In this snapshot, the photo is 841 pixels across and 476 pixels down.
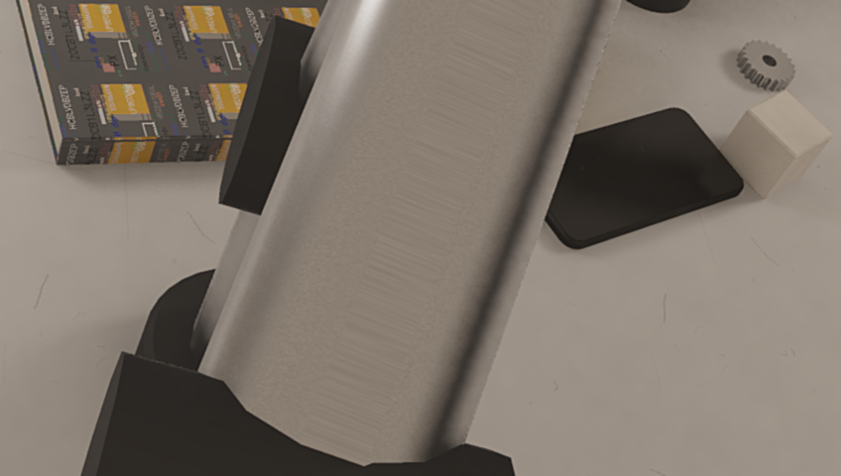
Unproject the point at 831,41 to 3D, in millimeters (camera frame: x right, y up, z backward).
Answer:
(307, 147, -1212)

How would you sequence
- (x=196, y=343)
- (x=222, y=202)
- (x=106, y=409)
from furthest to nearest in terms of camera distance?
1. (x=196, y=343)
2. (x=222, y=202)
3. (x=106, y=409)

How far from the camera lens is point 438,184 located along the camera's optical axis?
14.20 inches

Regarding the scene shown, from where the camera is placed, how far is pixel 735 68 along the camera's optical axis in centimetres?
115.0

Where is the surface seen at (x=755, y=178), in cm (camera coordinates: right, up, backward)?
(22.0, 3.9, -106.7)

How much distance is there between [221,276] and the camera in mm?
753

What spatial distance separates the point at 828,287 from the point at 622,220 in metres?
0.148

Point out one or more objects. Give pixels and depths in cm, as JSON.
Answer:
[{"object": "gear", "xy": [766, 65], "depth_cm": 114.7}]

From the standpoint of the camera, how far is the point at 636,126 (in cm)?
106.1

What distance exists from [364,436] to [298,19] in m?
0.677

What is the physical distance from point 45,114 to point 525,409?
1.029ft

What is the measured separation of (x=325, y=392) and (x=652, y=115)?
75.6cm

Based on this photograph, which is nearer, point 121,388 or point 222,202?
point 121,388

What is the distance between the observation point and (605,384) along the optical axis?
922 mm

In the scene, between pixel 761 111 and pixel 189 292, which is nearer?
pixel 189 292

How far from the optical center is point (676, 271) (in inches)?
39.36

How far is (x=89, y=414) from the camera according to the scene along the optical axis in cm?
79.7

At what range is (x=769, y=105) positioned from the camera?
41.78 inches
